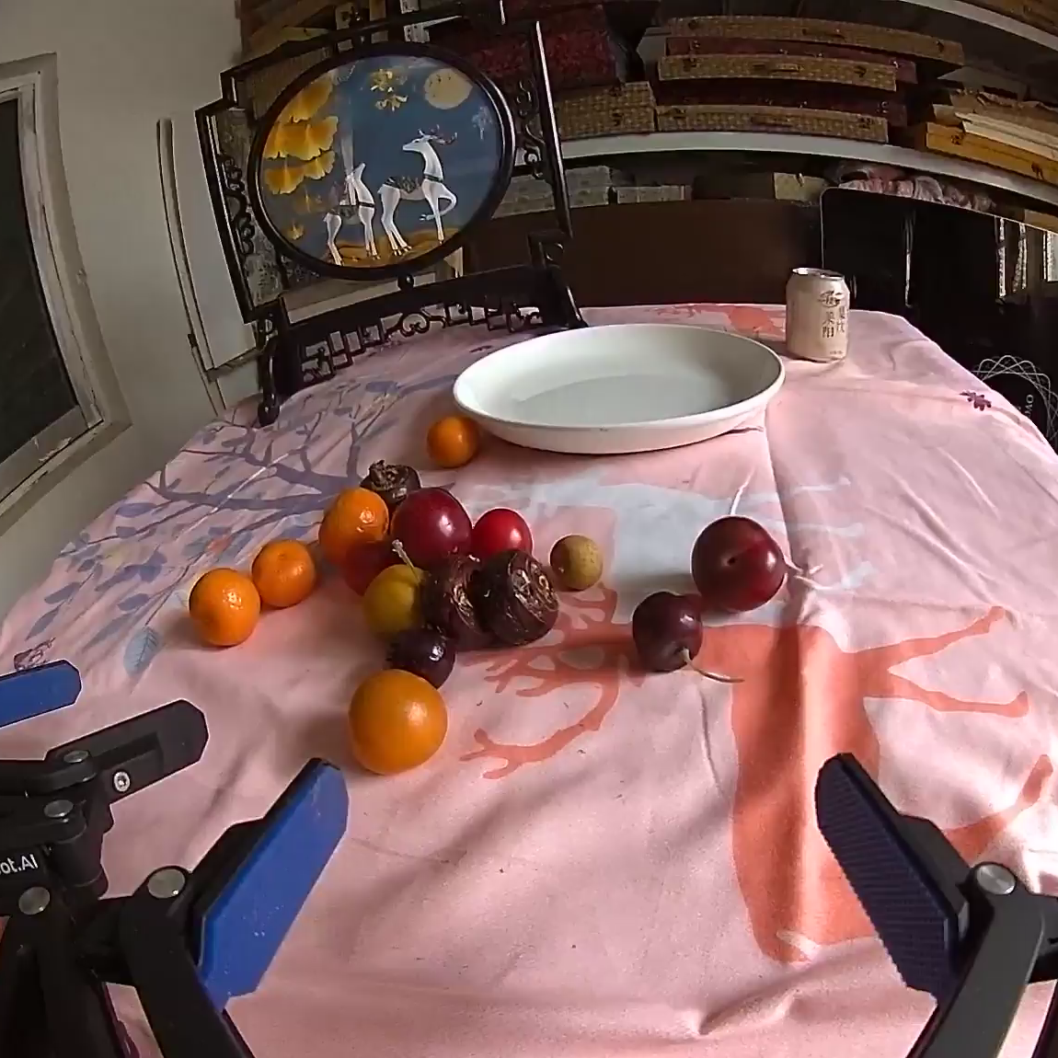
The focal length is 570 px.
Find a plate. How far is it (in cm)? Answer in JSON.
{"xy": [624, 387], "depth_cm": 44.7}
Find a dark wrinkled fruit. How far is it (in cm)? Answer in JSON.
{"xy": [511, 591], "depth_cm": 21.9}
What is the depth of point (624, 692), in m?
0.215
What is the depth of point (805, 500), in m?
0.298
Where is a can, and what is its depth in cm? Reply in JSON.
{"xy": [818, 295], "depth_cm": 44.8}
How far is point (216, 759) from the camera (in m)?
0.203
